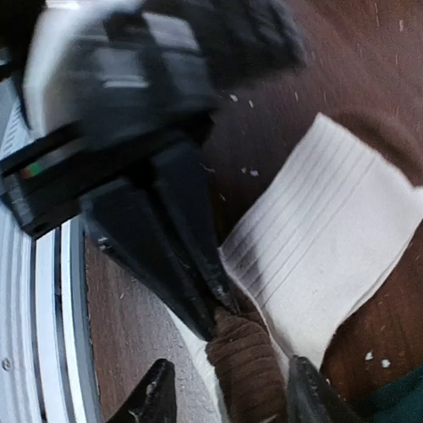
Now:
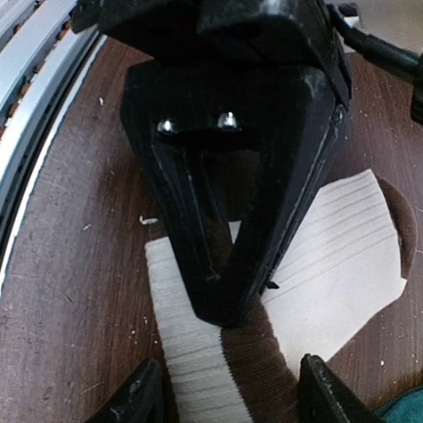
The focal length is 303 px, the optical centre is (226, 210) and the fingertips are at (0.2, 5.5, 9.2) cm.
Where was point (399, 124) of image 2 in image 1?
[358, 28]
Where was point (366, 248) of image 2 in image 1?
[353, 190]
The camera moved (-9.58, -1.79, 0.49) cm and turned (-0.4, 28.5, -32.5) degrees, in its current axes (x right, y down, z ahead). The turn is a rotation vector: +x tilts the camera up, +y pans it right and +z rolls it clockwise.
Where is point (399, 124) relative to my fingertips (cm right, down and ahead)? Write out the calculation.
In image 1: (358, 28)
Lens distortion: significant, but it mostly cancels in the depth
With the camera's turn undone = (358, 28) rotated by (0.4, -28.5, 32.5) degrees = (273, 98)
Shift in x = 273 - 399 = -126 px
Pixels from centre = 273 - 226 = 47 px
Depth = (focal length * move right - pixels from centre * move ahead) / shift = (303 * (-9.58) - 47 * 0.49) / (-126) = (-2902.74 - 23.03) / (-126) = -2925.77 / (-126) = 23.2 cm
Right of the camera: about 15.4 cm
Down from the camera: about -7.7 cm
From the fingertips = (right, down, depth) - fingertips = (15.4, -7.7, 23.2) - (0.2, 5.5, 9.2) = (15.2, -13.2, 14.0) cm
Between the fingers? no
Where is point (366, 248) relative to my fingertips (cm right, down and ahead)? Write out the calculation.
In image 1: (353, 190)
Lens distortion: significant, but it mostly cancels in the depth
With the camera's turn undone = (353, 190) rotated by (0.4, -28.5, 32.5) degrees = (195, 215)
Shift in x = 195 - 366 = -171 px
Pixels from centre = 195 - 226 = -31 px
Depth = (focal length * move right - pixels from centre * move ahead) / shift = (303 * (-9.58) - (-31) * 0.49) / (-171) = (-2902.74 - (-15.19)) / (-171) = -2887.55 / (-171) = 16.9 cm
Right of the camera: about 8.4 cm
Down from the camera: about 2.3 cm
From the fingertips = (right, down, depth) - fingertips = (8.4, 2.3, 16.9) - (0.2, 5.5, 9.2) = (8.2, -3.2, 7.7) cm
Between the fingers? no
